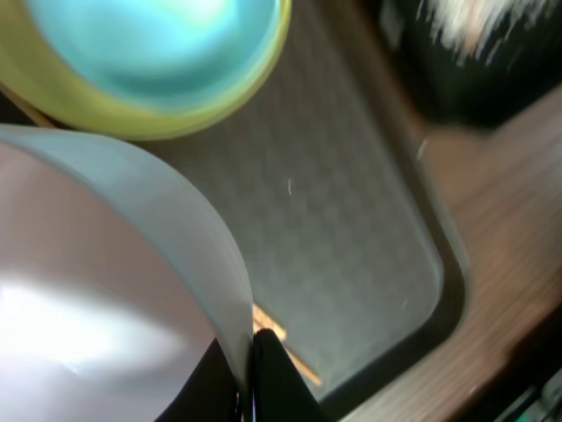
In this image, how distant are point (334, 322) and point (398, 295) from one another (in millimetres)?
55

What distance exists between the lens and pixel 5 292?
0.11 m

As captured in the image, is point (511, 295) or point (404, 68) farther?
point (511, 295)

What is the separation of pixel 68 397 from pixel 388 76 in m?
0.26

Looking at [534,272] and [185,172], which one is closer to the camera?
[185,172]

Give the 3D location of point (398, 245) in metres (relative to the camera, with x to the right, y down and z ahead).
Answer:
(0.086, 0.025, 0.288)

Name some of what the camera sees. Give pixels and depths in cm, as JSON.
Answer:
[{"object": "brown tray", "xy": [350, 235], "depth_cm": 27.5}, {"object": "white bowl", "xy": [46, 270], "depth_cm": 11.5}]

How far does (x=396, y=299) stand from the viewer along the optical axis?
0.951 feet

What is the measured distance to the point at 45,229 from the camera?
11.2cm

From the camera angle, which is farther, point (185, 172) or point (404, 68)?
point (404, 68)

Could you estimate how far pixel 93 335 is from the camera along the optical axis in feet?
0.39

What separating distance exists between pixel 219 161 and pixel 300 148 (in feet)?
0.18

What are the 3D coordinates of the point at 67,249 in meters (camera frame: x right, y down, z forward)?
(-0.067, 0.012, 0.114)

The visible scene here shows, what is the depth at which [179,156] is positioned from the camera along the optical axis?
23.4 centimetres

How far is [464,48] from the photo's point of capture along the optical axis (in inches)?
11.79

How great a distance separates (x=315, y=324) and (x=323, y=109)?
0.15 metres

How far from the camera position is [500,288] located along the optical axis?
0.33m

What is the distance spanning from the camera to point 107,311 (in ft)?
0.39
